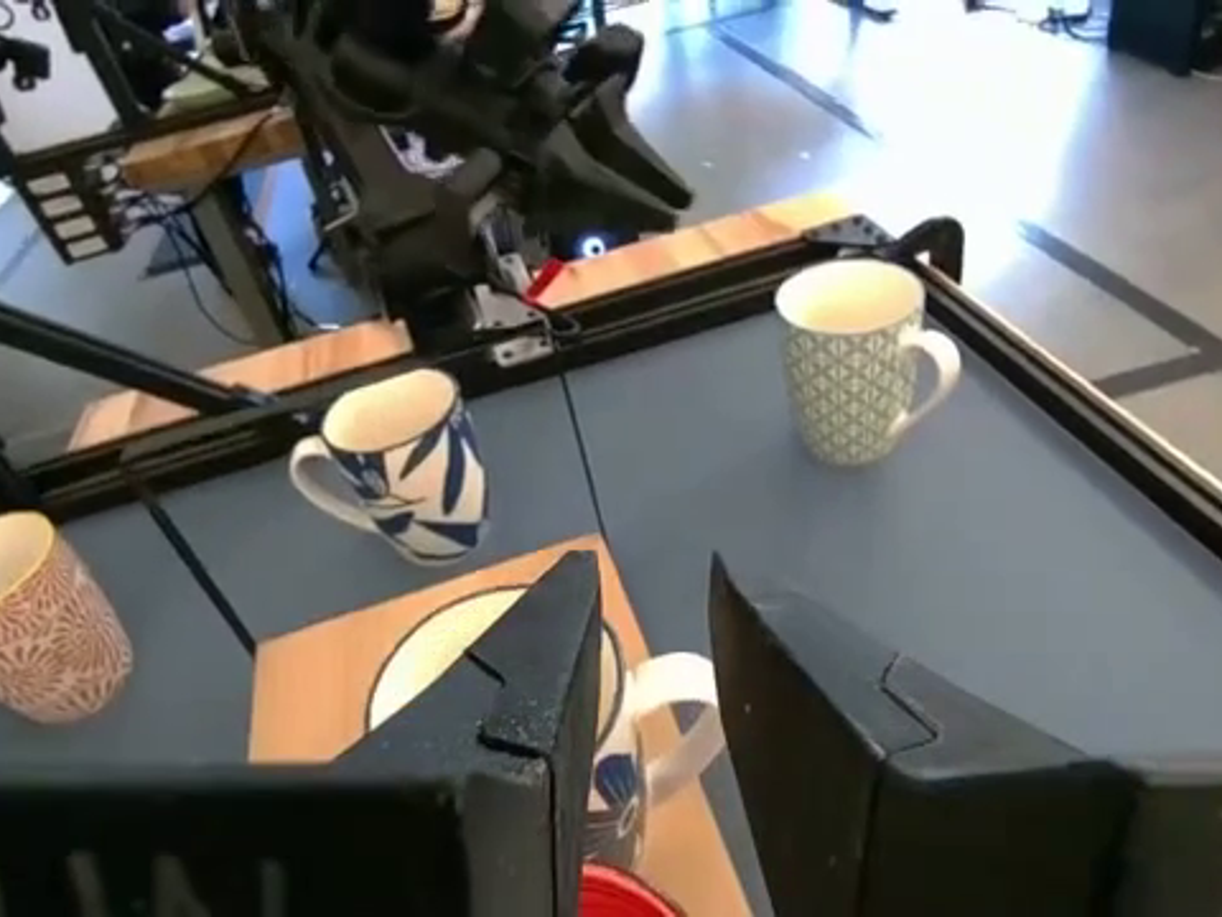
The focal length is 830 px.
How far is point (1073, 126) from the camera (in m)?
2.749
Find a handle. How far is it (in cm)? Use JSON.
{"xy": [675, 678], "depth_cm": 27.1}
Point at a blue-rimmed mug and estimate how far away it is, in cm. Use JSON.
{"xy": [398, 444], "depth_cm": 45.7}
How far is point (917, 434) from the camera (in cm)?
53.8
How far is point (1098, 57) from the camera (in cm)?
315.5
